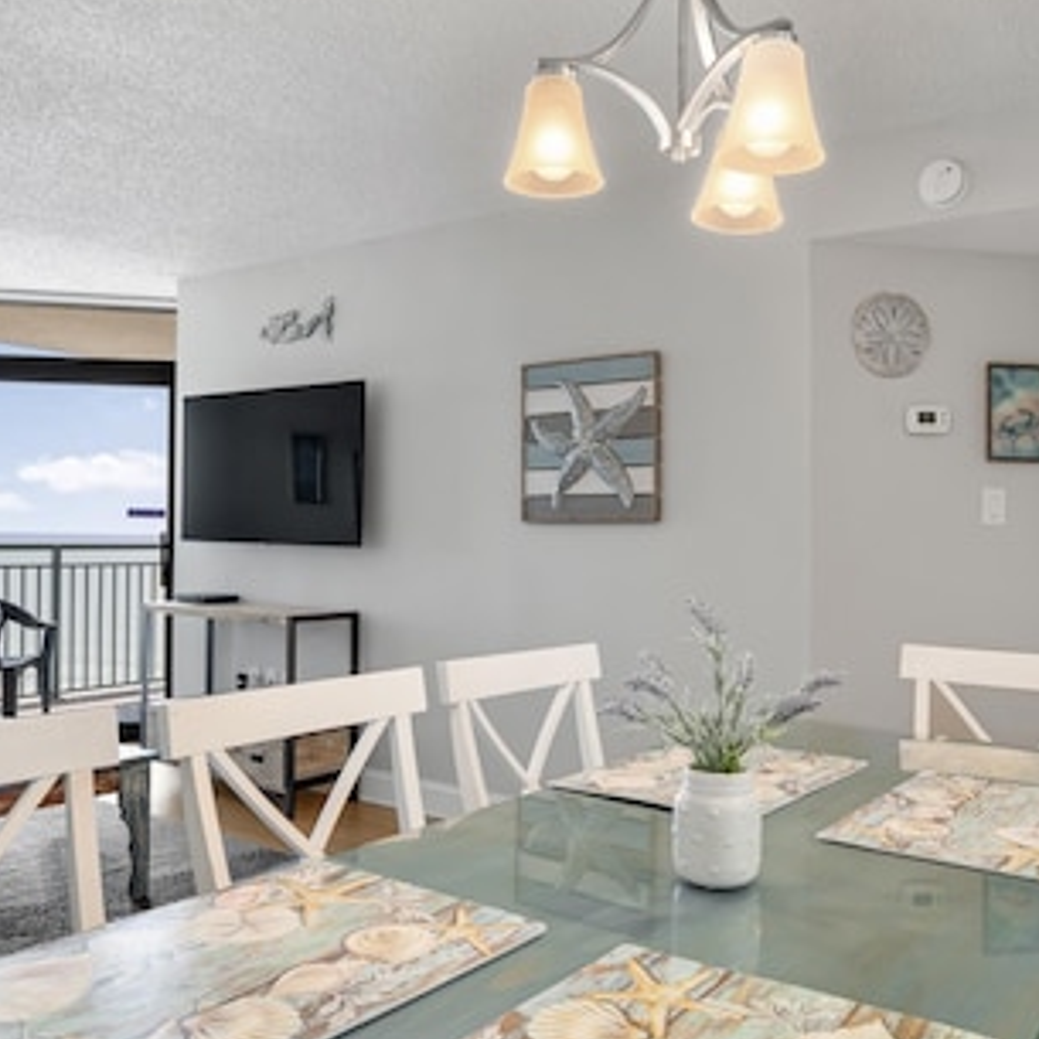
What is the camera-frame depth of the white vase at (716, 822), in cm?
122.8
